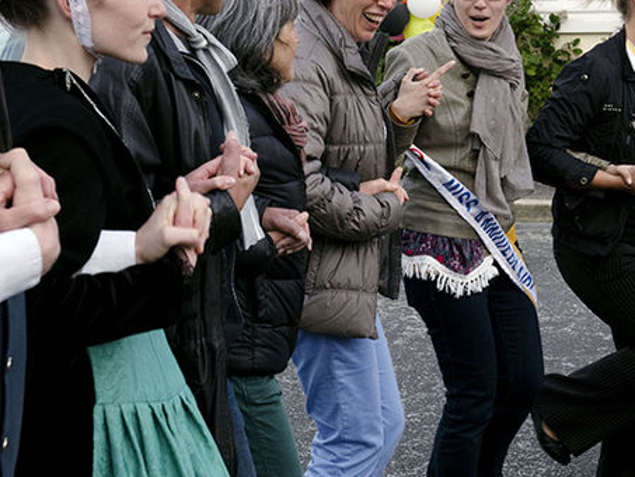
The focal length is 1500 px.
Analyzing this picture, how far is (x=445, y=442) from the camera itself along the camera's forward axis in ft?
16.5

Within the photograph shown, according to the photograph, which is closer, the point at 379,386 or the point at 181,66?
the point at 181,66

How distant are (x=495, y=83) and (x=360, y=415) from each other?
138 cm

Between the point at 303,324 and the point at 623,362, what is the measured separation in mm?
1467

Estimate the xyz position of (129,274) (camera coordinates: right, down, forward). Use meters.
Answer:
(-0.32, 0.06, 2.55)

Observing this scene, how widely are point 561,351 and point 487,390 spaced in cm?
312

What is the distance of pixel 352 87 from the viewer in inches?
183

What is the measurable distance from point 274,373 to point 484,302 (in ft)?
4.45

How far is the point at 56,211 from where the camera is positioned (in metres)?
2.16

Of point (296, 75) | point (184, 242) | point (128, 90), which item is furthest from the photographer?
point (296, 75)

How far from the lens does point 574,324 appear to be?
28.4ft

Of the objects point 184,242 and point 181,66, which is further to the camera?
point 181,66

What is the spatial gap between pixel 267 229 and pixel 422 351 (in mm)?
4408

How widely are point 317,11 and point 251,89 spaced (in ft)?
2.72

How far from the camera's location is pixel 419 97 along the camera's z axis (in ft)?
15.9

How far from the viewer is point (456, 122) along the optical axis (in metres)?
5.18

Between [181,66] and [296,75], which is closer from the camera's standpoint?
[181,66]

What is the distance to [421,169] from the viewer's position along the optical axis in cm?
518

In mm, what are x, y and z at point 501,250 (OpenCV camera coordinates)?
(618, 40, 5046)

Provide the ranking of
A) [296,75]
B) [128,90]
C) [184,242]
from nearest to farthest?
1. [184,242]
2. [128,90]
3. [296,75]

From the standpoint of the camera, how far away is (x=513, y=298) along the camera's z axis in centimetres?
513

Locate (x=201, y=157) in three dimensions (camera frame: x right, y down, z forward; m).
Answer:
(-0.25, -0.17, 3.21)

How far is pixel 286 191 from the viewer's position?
12.9 ft
